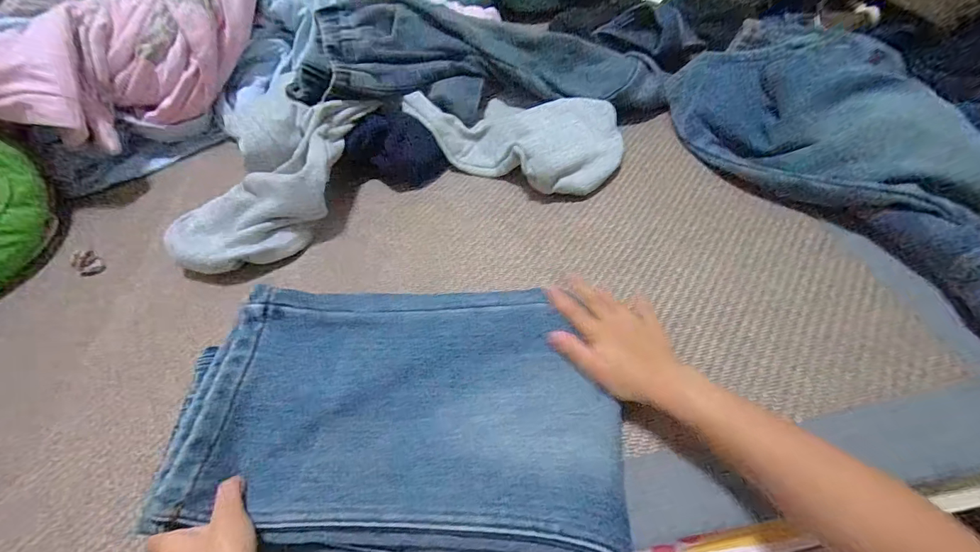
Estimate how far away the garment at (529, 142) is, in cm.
61.1
